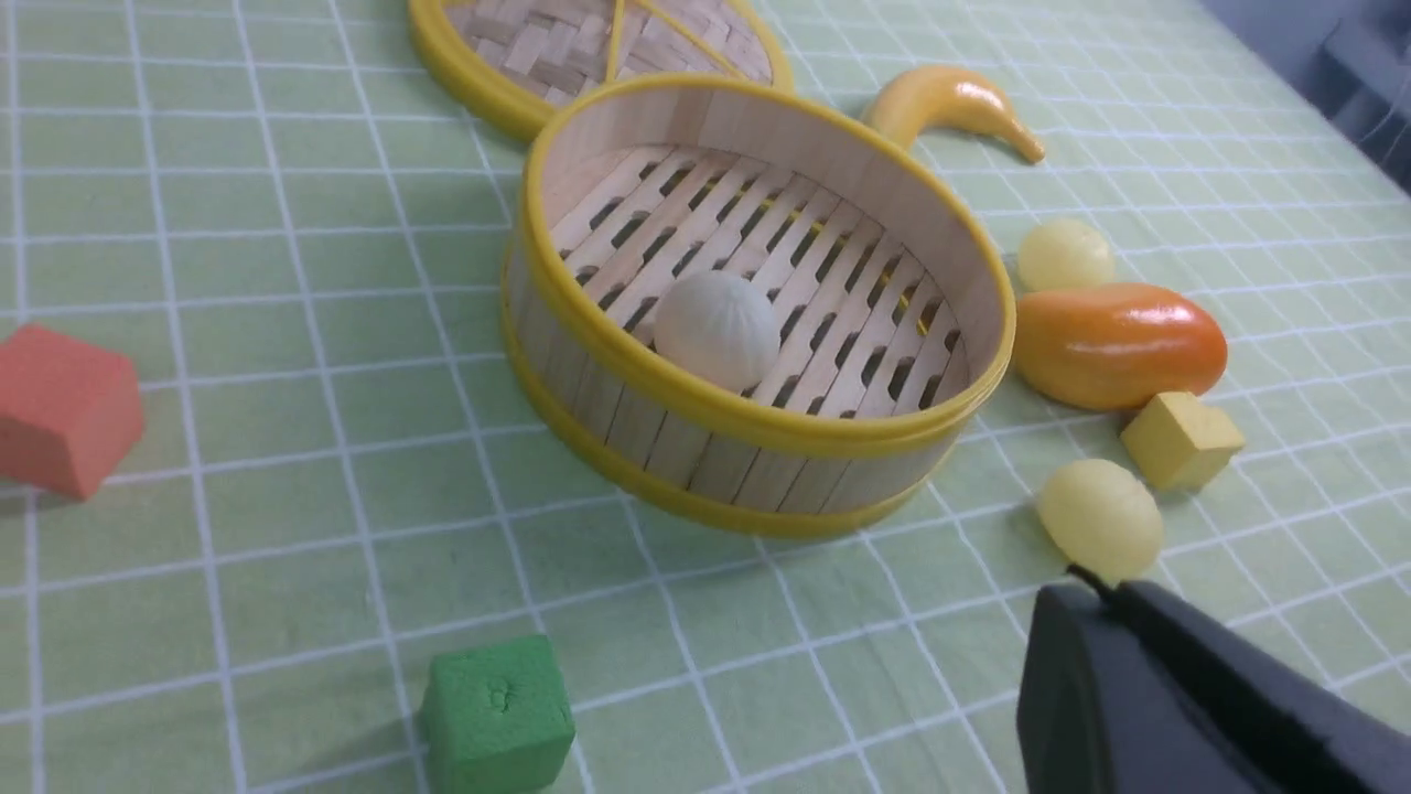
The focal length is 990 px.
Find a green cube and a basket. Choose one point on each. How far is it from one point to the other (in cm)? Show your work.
Green cube: at (497, 718), depth ~ 28.0 cm
Basket: at (698, 172), depth ~ 49.5 cm
Gap across the image ~ 21.2 cm
Depth gap = 49.5 - 28.0 = 21.5 cm
Straight-line distance = sqrt(gap across the image**2 + depth gap**2) = sqrt(21.2**2 + 21.5**2) = 30.2 cm
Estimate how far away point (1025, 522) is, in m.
0.446
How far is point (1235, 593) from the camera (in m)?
0.461
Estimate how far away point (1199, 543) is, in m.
0.475
